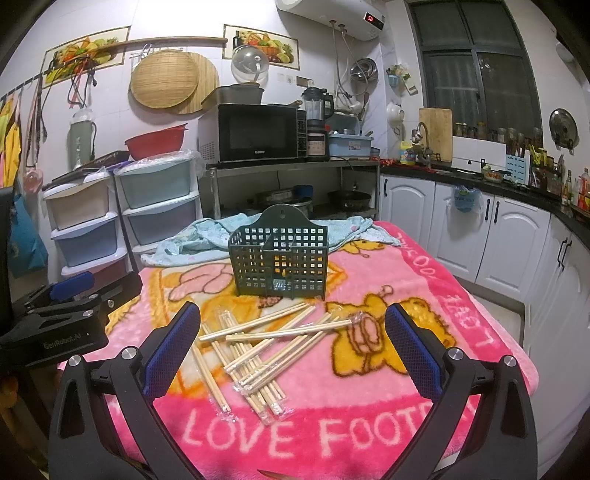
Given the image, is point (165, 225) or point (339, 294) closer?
point (339, 294)

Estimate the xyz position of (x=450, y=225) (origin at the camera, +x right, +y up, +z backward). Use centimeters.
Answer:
(99.7, 11.0, -118.5)

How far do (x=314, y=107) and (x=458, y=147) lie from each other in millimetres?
1270

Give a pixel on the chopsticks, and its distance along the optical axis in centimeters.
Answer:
[266,343], 30.2 centimeters

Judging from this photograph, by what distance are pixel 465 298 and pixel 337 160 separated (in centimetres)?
112.7

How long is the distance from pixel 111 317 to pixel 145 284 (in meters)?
0.135

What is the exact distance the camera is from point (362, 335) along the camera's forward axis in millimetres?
317

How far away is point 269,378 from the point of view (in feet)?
0.802

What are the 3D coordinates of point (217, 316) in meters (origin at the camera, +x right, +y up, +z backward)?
(-0.133, -0.131, -0.368)

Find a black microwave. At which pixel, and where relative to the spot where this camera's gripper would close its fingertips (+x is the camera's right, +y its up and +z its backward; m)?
[258, 133], offset (-0.151, 0.513, -0.777)

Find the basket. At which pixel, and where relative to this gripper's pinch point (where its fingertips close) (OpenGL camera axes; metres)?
(278,255), offset (-0.025, 0.014, -0.260)

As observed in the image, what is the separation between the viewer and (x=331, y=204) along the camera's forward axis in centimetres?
165.1

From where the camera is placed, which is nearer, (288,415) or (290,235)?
(288,415)

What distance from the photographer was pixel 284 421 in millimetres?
193

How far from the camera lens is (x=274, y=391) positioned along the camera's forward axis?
0.761 feet

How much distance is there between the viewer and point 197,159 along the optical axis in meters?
0.836

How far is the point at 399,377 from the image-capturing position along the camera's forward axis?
234 mm

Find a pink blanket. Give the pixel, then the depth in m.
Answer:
(424,281), 0.422 m

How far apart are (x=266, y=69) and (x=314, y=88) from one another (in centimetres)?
34.5

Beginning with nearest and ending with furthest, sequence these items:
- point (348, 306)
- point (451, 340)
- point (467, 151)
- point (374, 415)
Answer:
1. point (374, 415)
2. point (451, 340)
3. point (348, 306)
4. point (467, 151)

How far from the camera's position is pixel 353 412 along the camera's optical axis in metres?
0.198
